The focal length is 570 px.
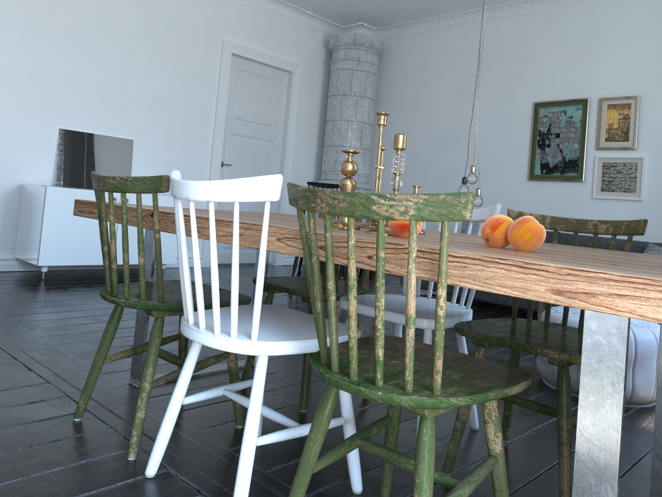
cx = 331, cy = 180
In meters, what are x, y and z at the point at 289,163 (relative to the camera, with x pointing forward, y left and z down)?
(6.94, 0.50, -0.21)

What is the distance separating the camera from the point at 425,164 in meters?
6.78

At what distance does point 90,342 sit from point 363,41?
5.05 metres

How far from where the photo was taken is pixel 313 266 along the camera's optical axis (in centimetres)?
121

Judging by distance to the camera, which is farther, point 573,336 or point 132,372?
point 132,372

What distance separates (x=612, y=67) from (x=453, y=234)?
4.25 m

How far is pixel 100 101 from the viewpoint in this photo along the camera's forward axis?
17.2ft

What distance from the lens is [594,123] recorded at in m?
5.49

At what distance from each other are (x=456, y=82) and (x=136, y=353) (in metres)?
5.36

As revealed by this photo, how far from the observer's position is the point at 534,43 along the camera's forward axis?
19.6 feet

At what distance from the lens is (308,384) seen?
216 cm

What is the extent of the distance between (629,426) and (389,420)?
1.39 meters

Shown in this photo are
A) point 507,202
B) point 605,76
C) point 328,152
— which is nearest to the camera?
point 605,76

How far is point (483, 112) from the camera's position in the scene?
249 inches

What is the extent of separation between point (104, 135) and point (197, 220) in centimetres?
407

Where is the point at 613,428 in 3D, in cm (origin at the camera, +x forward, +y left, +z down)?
(107, -53, 47)

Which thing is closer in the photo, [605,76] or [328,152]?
[605,76]

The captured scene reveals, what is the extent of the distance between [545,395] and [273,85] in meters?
4.99

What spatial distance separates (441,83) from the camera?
6.72m

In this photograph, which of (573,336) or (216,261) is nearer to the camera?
(216,261)

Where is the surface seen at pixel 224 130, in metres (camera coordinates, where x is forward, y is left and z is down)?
(6.32, 1.18, -0.56)

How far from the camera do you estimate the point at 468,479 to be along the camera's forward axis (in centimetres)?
119

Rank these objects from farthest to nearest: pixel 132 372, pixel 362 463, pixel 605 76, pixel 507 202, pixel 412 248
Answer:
pixel 507 202 → pixel 605 76 → pixel 132 372 → pixel 362 463 → pixel 412 248
